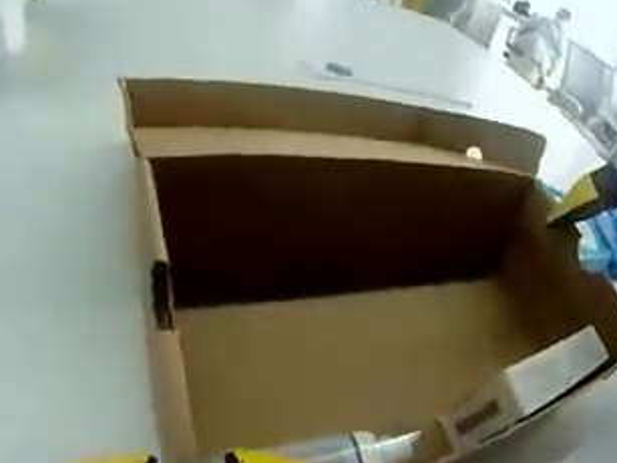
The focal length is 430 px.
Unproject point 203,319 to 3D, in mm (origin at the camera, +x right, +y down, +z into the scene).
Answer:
(-58, 49, 228)

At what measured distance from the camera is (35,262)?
8.61 inches

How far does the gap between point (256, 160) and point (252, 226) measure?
41 mm

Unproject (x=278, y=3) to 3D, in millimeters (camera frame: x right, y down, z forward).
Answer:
(-34, -461, 776)

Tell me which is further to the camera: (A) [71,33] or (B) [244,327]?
(A) [71,33]

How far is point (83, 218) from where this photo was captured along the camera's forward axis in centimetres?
25.5

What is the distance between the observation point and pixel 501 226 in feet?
1.056

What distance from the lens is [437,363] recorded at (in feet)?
0.853

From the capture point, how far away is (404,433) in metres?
0.217

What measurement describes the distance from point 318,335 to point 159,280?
0.415 ft

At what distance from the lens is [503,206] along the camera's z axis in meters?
0.308

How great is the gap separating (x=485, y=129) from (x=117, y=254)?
0.326 metres

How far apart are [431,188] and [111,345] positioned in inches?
8.42

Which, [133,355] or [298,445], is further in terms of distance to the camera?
[133,355]

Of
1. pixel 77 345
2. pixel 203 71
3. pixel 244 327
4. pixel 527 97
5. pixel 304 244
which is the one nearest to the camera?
pixel 77 345

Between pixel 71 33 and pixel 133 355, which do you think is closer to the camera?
pixel 133 355

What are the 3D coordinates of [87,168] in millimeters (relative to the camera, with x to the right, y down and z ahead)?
(-166, -52, 290)

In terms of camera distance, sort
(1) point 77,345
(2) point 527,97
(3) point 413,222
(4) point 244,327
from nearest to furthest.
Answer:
(1) point 77,345 < (4) point 244,327 < (3) point 413,222 < (2) point 527,97

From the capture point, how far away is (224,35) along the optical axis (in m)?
0.558

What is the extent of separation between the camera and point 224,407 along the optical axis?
0.640 ft

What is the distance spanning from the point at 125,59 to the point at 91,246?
0.299 meters

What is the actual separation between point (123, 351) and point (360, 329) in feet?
0.466

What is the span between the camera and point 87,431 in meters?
0.165
